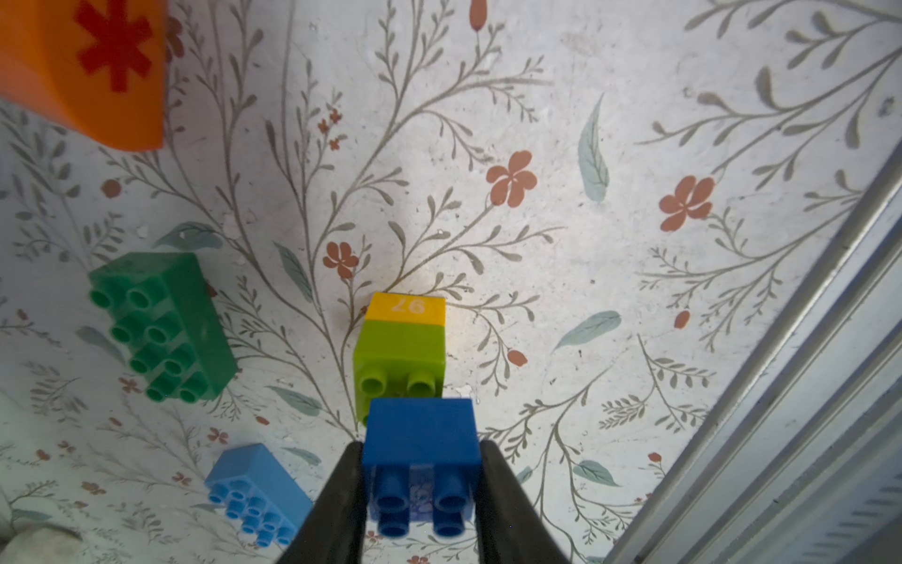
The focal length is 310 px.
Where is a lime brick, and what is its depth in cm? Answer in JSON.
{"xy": [400, 356], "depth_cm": 10.8}
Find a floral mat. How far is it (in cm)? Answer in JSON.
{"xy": [562, 122], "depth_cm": 10.0}
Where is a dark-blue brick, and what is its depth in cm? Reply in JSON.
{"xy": [421, 469], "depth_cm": 7.7}
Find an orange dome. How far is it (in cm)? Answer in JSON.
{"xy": [82, 68], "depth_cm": 8.3}
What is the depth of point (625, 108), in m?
0.097
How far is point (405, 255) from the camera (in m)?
0.125
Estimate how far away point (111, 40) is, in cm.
8.6
